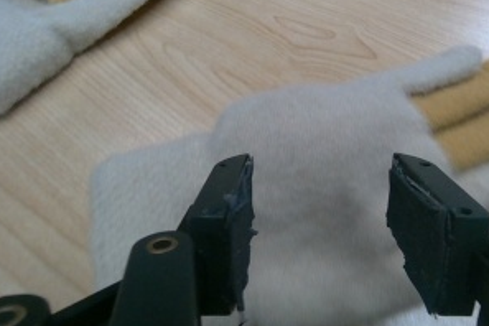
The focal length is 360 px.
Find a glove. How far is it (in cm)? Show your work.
Location: (321, 134)
Endpoints: (312, 86), (367, 320)
Size in pixels = √((367 − 312)² + (320 − 86)²) = 240 px
True size ≈ 9.0 cm
Depth = focal length × true size ÷ size in pixels = 360 × 9.0 ÷ 240 = 13.5 cm
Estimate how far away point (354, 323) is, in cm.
12.2
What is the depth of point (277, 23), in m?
0.198
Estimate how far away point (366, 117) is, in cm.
13.6
